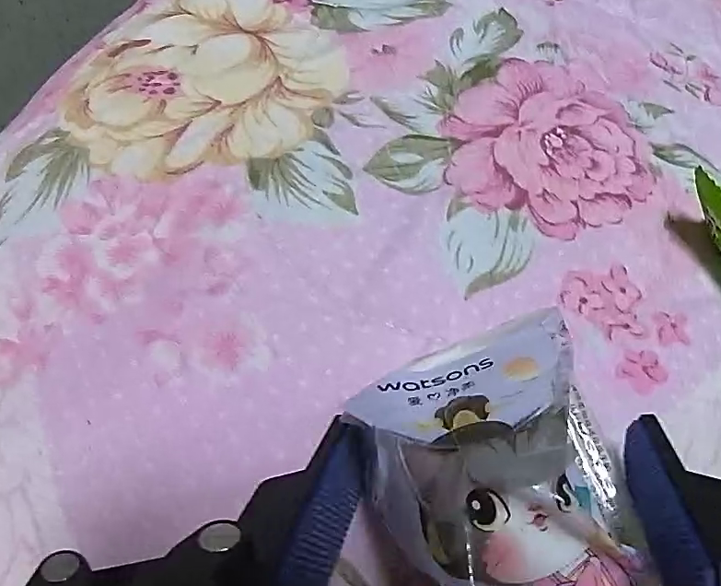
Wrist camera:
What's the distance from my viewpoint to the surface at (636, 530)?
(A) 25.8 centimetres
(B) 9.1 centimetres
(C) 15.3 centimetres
B
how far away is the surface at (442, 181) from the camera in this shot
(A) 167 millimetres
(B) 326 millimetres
A
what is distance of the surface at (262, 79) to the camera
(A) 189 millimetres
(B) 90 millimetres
A
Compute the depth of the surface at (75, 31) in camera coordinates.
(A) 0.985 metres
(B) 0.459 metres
B
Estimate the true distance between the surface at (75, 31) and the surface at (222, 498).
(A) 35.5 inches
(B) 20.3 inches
B
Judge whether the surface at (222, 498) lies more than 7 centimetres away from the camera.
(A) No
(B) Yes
B
